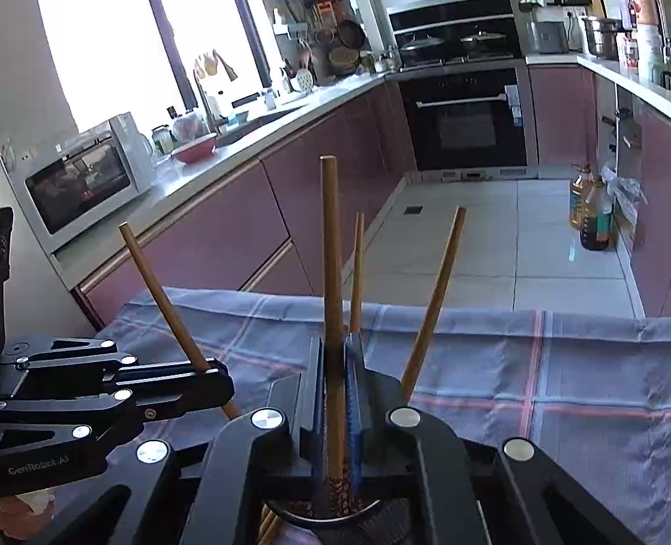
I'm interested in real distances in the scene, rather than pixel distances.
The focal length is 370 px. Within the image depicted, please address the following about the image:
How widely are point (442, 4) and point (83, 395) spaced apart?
2719mm

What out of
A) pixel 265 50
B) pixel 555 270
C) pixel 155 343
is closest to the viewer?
pixel 155 343

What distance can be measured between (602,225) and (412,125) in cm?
134.5

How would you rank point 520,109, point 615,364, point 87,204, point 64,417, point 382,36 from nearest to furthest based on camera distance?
point 64,417, point 615,364, point 87,204, point 520,109, point 382,36

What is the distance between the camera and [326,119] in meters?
1.52

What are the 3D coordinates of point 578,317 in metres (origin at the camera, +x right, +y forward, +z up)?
(0.228, 0.290, -0.044)

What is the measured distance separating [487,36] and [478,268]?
1.47m

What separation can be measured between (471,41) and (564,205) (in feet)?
3.71

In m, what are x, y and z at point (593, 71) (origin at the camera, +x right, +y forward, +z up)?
(1.306, 1.305, 0.991)

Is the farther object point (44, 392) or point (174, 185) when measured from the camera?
point (174, 185)

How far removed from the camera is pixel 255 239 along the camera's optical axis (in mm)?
1142

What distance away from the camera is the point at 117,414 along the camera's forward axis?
0.12 m

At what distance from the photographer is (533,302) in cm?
128.5

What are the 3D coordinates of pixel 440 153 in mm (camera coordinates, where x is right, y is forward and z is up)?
(686, 2244, 767)

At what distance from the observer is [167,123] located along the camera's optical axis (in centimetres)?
151.7

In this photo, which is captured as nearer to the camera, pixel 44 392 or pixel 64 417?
pixel 64 417

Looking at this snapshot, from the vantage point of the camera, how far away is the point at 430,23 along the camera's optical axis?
2035mm

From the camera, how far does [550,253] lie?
147.3 centimetres

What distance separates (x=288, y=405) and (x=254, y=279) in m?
1.08

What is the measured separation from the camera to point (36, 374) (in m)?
0.13

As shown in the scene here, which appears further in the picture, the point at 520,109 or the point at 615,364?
the point at 520,109

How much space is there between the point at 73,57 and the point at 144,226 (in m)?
1.00

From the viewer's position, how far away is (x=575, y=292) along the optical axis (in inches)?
48.79
